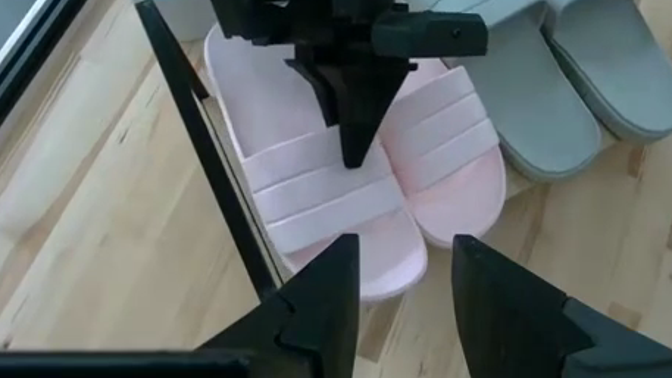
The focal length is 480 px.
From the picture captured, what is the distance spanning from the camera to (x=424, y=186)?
13.53 inches

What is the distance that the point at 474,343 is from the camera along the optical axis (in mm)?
88

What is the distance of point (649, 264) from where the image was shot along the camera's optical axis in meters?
0.44

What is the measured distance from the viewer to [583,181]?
45.5 cm

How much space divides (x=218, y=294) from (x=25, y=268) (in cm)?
17.2

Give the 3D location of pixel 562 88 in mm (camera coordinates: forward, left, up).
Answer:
(396, -196, 87)

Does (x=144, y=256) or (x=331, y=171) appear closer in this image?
(x=331, y=171)

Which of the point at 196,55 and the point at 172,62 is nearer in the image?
the point at 172,62

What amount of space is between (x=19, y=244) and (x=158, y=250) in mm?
122

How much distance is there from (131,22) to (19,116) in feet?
0.45

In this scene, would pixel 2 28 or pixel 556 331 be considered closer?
pixel 556 331

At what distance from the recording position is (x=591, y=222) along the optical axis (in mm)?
445

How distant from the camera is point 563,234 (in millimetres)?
443

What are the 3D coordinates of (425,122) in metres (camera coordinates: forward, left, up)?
(0.342, -0.066, 0.048)

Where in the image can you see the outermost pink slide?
(302, 187)

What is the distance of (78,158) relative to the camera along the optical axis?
46.2 centimetres

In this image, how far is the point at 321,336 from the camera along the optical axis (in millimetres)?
63

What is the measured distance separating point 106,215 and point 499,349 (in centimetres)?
44.2
